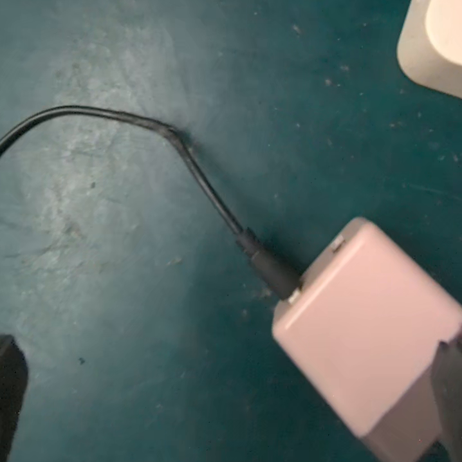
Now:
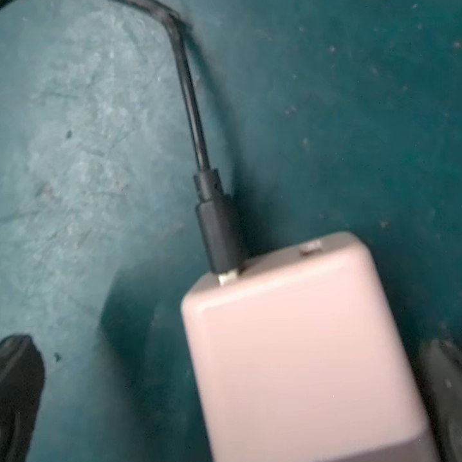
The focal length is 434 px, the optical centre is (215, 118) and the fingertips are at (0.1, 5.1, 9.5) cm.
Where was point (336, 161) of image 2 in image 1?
[299, 213]
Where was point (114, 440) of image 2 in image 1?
[124, 426]
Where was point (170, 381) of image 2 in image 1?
[169, 380]
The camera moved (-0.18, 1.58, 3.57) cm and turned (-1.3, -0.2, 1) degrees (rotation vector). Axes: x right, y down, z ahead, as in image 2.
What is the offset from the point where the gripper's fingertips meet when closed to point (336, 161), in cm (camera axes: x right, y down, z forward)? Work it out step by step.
In image 1: (299, 213)
Lens distortion: small, but non-square pixels can throw off triangulation
Estimated depth ~ 11.3 cm
Right of the camera = (x - centre x) * depth / focal length = (336 - 215) * 11.3 / 434 = 3.2 cm
Down from the camera = (y - centre y) * depth / focal length = (161 - 118) * 11.3 / 434 = 1.1 cm
From the fingertips = (right, down, depth) - fingertips = (3.2, 1.1, 11.3) - (0.1, 5.1, 9.5) = (3.1, -4.0, 1.8) cm
Is that point where the fingertips would close? no
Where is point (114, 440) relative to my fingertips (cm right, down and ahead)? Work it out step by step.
In image 1: (124, 426)
Lens distortion: small, but non-square pixels can throw off triangulation
Estimated depth ~ 11.2 cm
Right of the camera ~ -2.6 cm
Down from the camera ~ 7.8 cm
From the fingertips = (right, down, depth) - fingertips = (-2.6, 7.8, 11.2) - (0.1, 5.1, 9.5) = (-2.7, 2.7, 1.7) cm
Is that point where the fingertips would close? no
